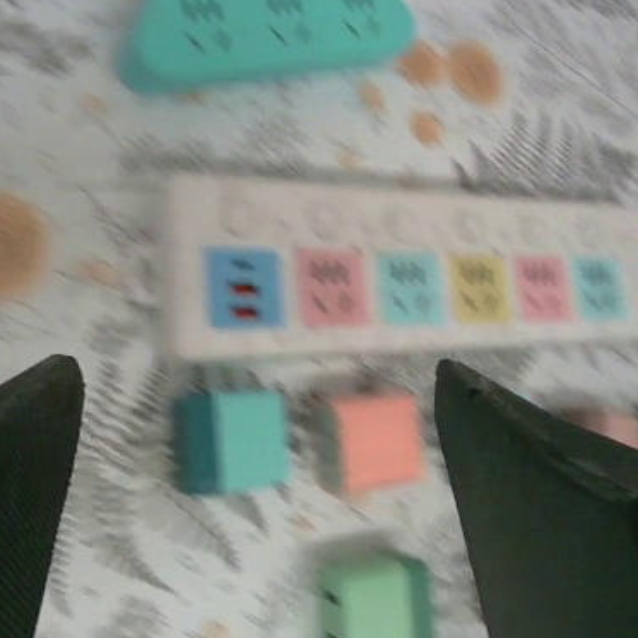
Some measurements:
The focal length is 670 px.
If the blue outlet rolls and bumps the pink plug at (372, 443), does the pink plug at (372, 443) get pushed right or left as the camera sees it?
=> Right
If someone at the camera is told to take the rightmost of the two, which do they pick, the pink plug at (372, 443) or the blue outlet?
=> The pink plug
